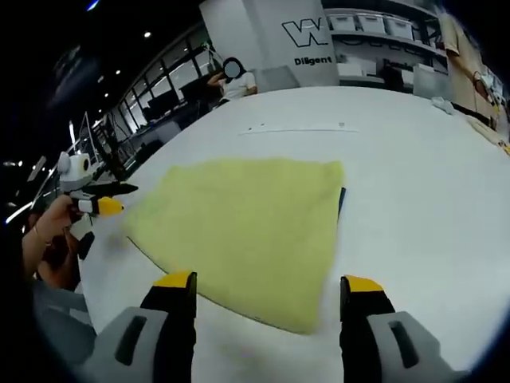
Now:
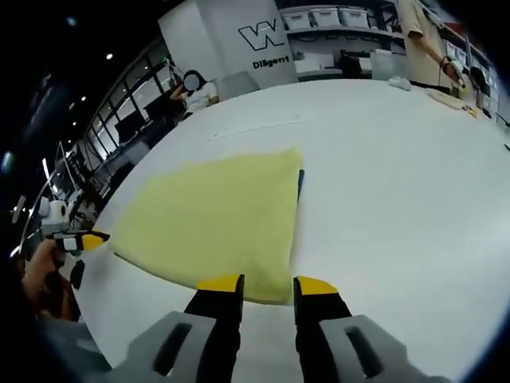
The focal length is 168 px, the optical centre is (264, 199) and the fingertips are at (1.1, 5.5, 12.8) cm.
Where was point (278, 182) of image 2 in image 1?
[317, 197]
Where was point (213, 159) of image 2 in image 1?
[245, 156]
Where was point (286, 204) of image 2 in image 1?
[325, 223]
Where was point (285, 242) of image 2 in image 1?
[322, 266]
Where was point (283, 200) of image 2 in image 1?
[321, 218]
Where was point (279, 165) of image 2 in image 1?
[320, 178]
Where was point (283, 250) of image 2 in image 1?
[318, 276]
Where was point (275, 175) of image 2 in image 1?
[313, 189]
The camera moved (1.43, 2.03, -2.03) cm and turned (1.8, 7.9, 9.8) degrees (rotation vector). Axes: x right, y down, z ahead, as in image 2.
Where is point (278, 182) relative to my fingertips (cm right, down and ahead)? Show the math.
In image 1: (317, 197)
Lens distortion: small
With the camera's turn undone = (317, 197) rotated by (-1.8, -7.9, -9.8) degrees = (292, 195)
Shift in x = 292 - 278 = 14 px
Pixels from centre = 292 - 264 = 28 px
Depth = (focal length * move right - pixels from centre * move ahead) / shift = (168 * 1.43 - 28 * (-2.03)) / 14 = (240.24 - (-56.84)) / 14 = 297.08 / 14 = 21.2 cm
Right of the camera = (x - centre x) * depth / focal length = (278 - 264) * 21.2 / 168 = 1.8 cm
Down from the camera = (y - centre y) * depth / focal length = (182 - 199) * 21.2 / 168 = -2.1 cm
Offset = (right, down, depth) - fingertips = (1.8, -2.1, 21.2) - (1.1, 5.5, 12.8) = (0.7, -7.6, 8.4) cm
Between the fingers? no
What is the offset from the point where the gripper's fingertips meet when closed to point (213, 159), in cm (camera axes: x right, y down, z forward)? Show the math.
In image 1: (245, 156)
Lens distortion: small
With the camera's turn undone = (245, 156) rotated by (-1.8, -7.9, -9.8) degrees = (215, 166)
Shift in y = 166 - 159 = 7 px, too small to triangulate
Estimated depth: about 32.8 cm
Right of the camera: about -10.5 cm
Down from the camera: about -8.1 cm
Offset = (right, down, depth) - fingertips = (-10.5, -8.1, 32.8) - (1.1, 5.5, 12.8) = (-11.6, -13.6, 20.0) cm
Between the fingers? no
